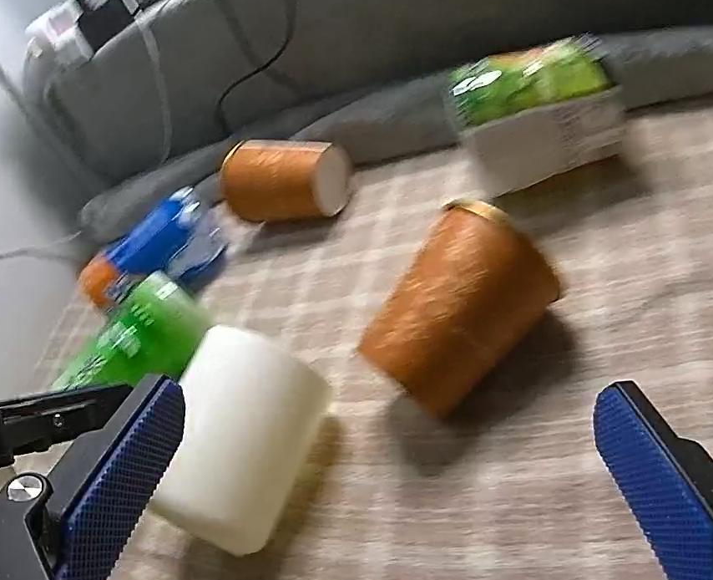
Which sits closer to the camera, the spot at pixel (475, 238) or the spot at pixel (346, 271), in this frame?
spot at pixel (475, 238)
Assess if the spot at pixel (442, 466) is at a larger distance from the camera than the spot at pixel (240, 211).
No.
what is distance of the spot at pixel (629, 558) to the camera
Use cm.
15.5
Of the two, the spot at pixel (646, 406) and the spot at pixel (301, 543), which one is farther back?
spot at pixel (301, 543)
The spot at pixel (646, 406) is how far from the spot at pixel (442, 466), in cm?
14.2
